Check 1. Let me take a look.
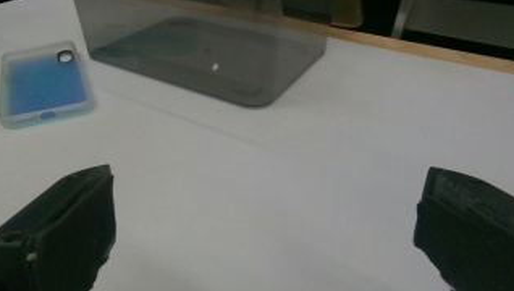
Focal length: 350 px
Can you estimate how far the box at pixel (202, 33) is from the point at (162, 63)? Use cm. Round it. About 6 centimetres
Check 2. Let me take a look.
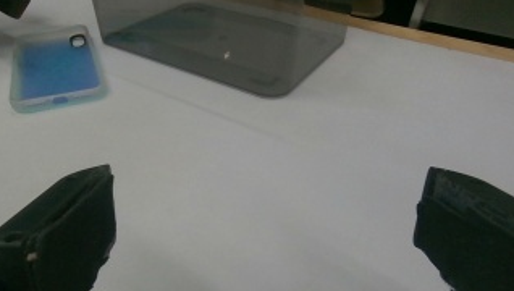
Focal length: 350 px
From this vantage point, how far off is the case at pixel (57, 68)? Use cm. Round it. About 32 centimetres
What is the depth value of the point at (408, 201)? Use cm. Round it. About 21 centimetres
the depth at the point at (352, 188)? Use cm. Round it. About 22 centimetres
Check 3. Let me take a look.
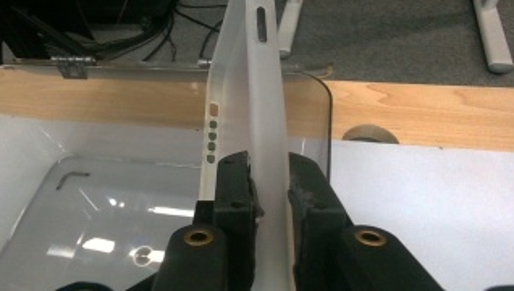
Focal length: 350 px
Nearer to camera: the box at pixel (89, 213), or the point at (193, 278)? The point at (193, 278)
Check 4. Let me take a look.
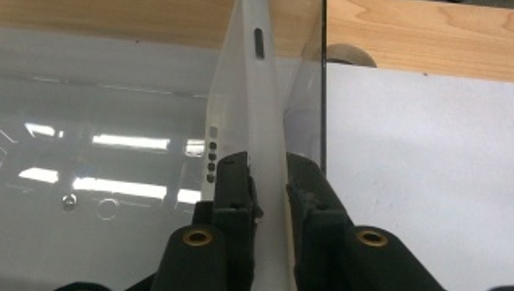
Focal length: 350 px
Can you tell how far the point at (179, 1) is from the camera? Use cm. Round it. About 26 centimetres
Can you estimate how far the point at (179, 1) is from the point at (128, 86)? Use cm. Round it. About 8 centimetres
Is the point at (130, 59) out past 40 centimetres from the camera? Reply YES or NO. NO
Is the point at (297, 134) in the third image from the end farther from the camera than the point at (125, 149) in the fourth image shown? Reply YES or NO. YES
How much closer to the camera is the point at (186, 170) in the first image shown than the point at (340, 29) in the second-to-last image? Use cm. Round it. 126 centimetres
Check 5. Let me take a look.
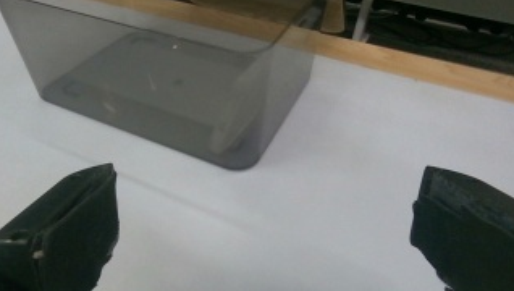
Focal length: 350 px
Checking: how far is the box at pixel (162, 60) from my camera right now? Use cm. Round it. About 22 centimetres
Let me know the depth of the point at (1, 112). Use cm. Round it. About 30 centimetres
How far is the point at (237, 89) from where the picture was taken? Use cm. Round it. About 21 centimetres
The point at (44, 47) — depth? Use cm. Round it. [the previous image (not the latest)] About 23 centimetres
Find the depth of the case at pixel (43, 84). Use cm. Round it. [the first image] About 32 centimetres
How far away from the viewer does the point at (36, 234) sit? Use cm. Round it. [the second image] About 6 centimetres
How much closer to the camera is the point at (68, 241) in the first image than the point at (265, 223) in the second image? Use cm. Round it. 13 centimetres
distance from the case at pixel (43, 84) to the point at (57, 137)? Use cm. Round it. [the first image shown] About 10 centimetres
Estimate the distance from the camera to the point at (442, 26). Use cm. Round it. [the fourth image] About 31 centimetres
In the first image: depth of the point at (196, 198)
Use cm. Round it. About 22 centimetres
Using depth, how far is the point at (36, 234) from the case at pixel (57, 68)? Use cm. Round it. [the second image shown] About 32 centimetres
